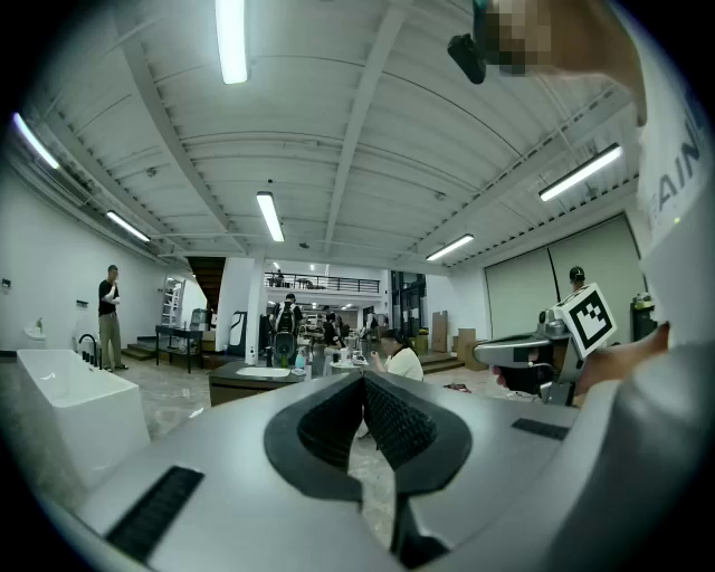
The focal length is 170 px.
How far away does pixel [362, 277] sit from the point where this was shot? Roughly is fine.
~6.0 metres.

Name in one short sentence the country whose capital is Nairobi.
Nairobi is the capital of Kenya.

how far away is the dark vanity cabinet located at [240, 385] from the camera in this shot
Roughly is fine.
~0.9 metres.

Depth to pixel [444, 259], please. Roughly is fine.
~4.4 metres.

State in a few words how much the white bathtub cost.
Can't tell from the photo.

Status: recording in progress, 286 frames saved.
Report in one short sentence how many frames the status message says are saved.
The status message says 286 frames are saved.

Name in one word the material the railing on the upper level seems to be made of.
Metal

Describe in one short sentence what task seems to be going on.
Someone seems to be holding up a gripper device in a large indoor space while other people stand or sit around.

